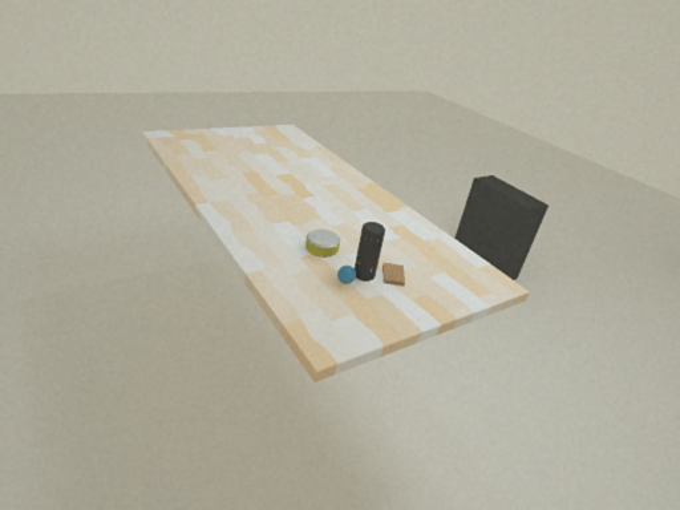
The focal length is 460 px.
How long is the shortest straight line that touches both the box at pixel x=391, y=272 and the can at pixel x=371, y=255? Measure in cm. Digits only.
2
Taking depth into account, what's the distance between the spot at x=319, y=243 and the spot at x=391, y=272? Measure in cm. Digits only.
19
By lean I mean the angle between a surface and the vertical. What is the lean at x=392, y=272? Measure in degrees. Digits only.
89
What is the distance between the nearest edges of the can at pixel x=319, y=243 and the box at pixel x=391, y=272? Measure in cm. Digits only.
12
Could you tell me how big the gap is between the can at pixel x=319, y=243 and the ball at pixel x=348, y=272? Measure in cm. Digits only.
8
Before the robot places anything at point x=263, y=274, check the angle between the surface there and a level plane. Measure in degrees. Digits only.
0
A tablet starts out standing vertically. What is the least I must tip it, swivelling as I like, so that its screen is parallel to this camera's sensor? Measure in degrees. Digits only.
32
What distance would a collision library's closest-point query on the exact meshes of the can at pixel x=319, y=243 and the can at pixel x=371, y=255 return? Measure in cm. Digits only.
7
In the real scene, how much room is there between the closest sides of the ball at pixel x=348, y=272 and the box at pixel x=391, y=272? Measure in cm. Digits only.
7
